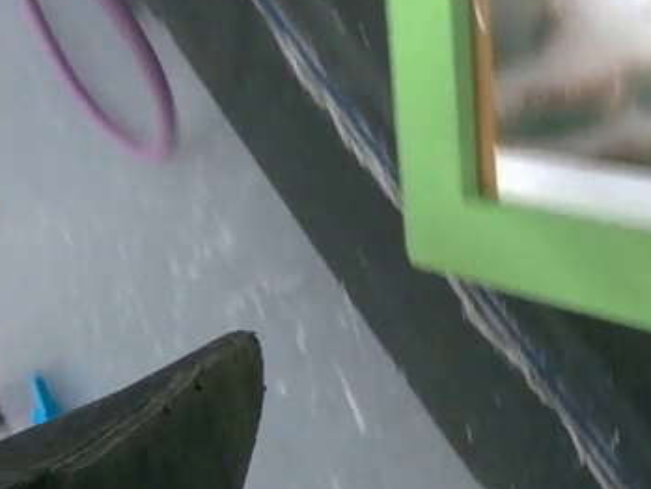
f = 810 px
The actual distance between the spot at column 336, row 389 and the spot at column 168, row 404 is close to 19.0 cm.
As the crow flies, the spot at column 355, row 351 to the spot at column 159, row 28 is 14.3 cm.
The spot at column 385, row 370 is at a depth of 27.3 cm.
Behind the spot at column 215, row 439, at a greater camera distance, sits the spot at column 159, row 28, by 19.1 cm.
